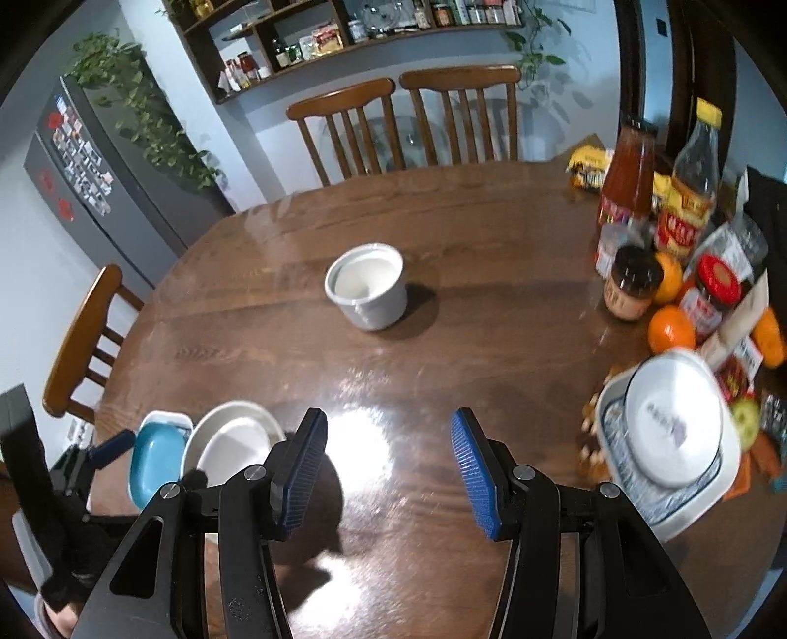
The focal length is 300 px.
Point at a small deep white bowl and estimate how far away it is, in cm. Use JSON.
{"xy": [364, 282], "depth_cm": 34.7}
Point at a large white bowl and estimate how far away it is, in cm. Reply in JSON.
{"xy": [236, 435], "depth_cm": 27.1}
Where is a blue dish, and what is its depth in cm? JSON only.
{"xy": [160, 447], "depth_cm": 31.2}
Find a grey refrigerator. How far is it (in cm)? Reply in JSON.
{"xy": [143, 240], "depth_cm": 102.4}
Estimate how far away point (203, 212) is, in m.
1.23
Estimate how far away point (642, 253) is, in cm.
22.3
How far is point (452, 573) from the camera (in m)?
0.19
